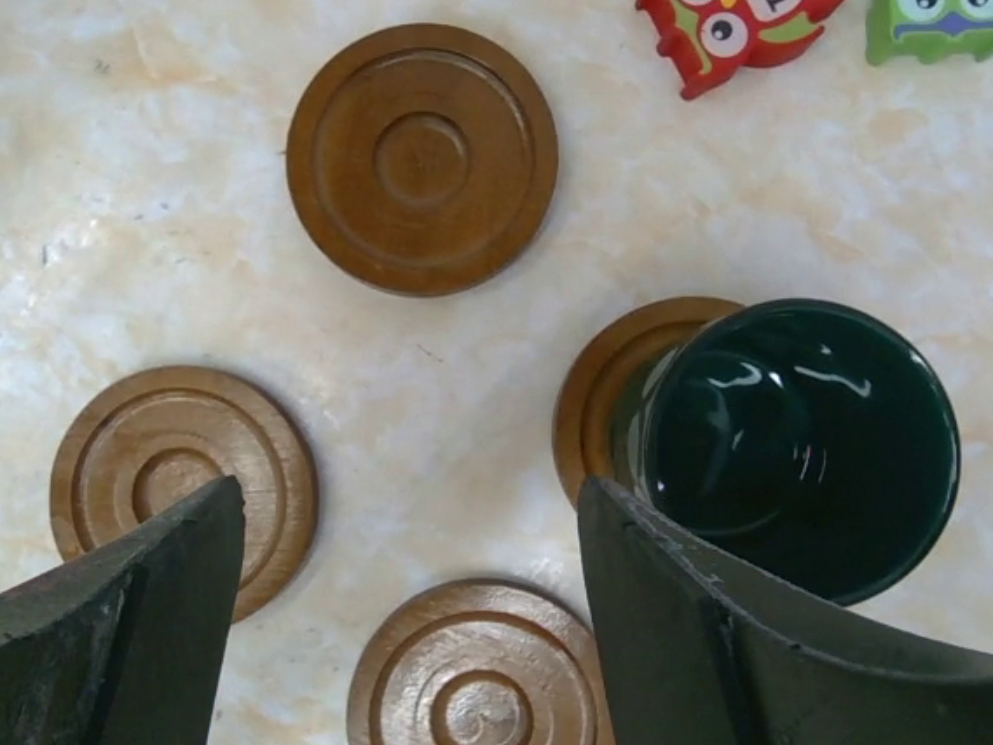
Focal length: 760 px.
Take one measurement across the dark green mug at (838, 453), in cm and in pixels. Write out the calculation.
True span: about 9.1 cm
Opposite edges: (656, 362), (950, 509)
Span in pixels = sqrt((950 - 656)^2 + (509 - 362)^2) = 329 px
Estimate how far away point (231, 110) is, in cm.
31.7
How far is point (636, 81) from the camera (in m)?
0.31
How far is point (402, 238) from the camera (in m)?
0.30
